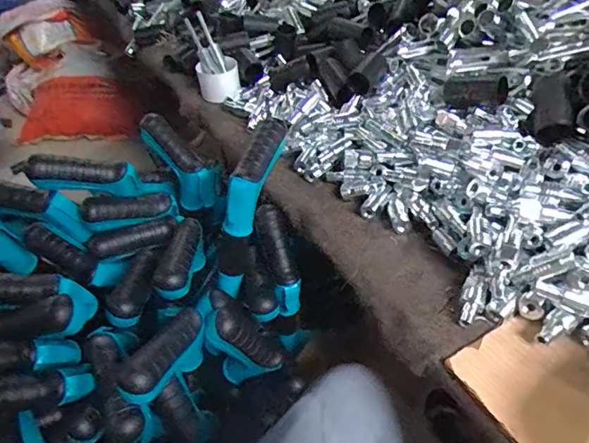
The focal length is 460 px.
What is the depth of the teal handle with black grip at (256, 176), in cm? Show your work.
Opposite edges: (274, 118), (230, 236)
Physical span ≈ 13.6 cm
Span in pixels = √((274 − 230)² + (236 − 118)²) = 126 px
Distance = focal length × physical span ÷ span in pixels = 460 × 13.6 ÷ 126 = 49.7 cm
